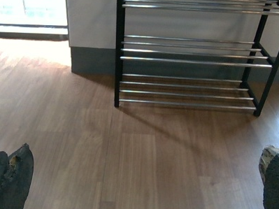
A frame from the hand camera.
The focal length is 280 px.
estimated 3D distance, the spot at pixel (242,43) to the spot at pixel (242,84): 172 mm.
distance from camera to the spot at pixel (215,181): 741 mm.
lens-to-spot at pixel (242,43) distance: 1110 mm.
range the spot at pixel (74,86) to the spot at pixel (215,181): 628 mm.
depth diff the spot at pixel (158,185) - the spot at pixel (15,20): -911 mm.
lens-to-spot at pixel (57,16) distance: 1633 mm.
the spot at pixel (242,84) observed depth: 1172 mm.
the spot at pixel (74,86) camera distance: 1083 mm.
